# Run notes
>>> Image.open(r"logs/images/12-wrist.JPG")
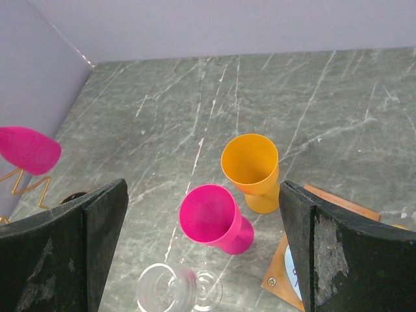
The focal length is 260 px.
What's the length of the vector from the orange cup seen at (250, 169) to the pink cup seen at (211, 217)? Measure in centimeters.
10.5 cm
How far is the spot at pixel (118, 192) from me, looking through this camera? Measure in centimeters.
13.1 cm
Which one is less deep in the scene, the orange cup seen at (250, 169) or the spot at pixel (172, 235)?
the orange cup seen at (250, 169)
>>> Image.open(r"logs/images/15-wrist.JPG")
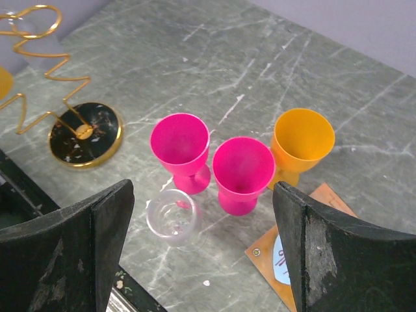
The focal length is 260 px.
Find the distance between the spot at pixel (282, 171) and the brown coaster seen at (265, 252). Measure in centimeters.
15.1 cm
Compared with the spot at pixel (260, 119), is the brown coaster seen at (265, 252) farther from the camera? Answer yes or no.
no
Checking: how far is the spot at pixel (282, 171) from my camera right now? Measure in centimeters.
48.6 cm
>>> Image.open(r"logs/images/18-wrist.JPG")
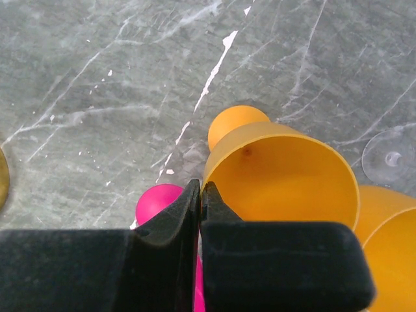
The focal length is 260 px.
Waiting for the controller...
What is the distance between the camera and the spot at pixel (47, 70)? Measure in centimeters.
27.4 cm
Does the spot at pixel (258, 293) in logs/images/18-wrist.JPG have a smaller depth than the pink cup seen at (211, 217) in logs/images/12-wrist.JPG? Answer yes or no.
yes
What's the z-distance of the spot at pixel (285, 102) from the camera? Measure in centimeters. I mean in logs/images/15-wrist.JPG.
57.3 cm
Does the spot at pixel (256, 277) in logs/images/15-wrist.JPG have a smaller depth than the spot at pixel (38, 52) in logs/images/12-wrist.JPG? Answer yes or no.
yes
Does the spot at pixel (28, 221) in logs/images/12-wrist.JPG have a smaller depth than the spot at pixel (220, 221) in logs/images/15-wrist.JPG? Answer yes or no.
yes
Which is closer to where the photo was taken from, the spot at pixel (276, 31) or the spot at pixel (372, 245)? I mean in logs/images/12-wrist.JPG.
the spot at pixel (372, 245)
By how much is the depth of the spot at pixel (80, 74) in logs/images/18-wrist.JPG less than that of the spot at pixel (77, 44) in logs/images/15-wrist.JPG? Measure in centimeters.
39.6 cm
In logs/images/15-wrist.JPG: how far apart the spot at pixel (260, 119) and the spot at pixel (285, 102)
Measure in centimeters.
7.5 cm
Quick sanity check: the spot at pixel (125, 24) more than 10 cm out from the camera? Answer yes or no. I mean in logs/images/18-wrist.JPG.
yes
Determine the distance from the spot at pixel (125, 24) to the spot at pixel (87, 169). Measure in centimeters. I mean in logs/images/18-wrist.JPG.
16.8 cm
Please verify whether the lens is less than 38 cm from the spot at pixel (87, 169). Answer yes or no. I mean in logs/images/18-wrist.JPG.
yes
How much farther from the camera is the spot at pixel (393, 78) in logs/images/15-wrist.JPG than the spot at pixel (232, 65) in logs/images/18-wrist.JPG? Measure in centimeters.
30.0 cm
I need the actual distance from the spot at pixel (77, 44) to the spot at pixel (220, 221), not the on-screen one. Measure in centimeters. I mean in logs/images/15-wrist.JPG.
59.3 cm
